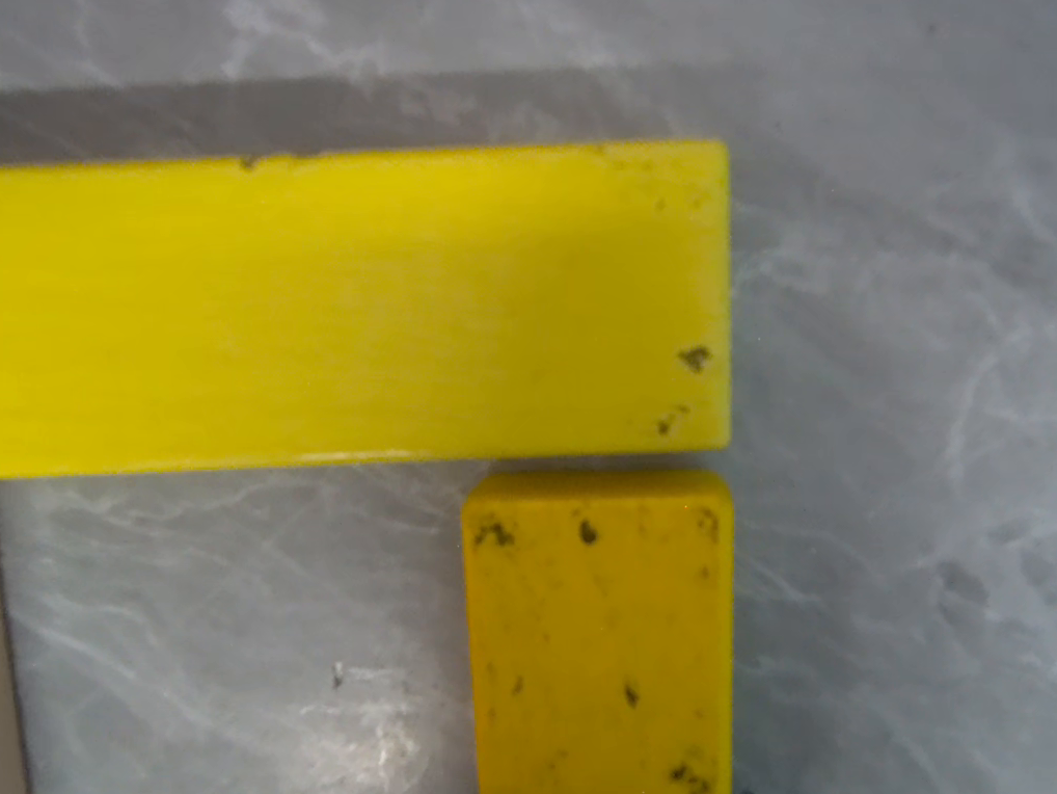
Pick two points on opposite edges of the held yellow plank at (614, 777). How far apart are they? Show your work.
Actual span ≈ 2.9 cm
Endpoints: (478, 777), (731, 777)
Span in the image = 731 - 478 = 253 px
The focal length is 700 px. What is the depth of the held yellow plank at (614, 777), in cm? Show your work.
Distance = focal length · actual span / span in the image = 700 · 2.9 / 253 = 8.0 cm
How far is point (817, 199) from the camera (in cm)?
8.7
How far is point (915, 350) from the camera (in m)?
0.090
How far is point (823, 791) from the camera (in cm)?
10.1
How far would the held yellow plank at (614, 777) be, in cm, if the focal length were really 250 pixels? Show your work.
Distance = focal length · actual span / span in the image = 250 · 2.9 / 253 = 2.9 cm
